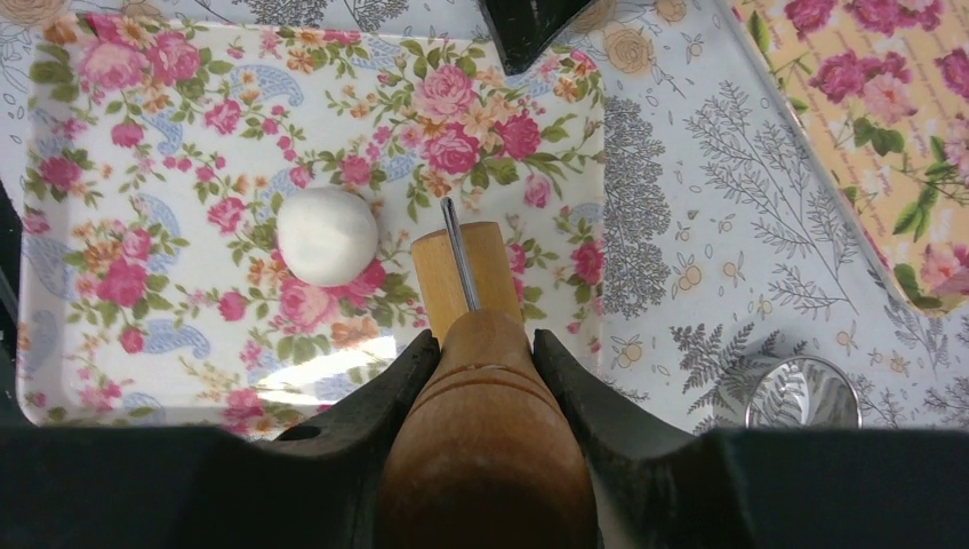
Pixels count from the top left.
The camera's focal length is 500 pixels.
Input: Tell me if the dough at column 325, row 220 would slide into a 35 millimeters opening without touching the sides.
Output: nope
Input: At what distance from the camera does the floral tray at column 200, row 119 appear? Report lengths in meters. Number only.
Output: 0.269
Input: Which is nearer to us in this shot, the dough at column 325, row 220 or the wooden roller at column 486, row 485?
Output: wooden roller
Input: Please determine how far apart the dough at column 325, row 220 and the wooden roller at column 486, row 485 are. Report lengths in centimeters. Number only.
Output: 20.1
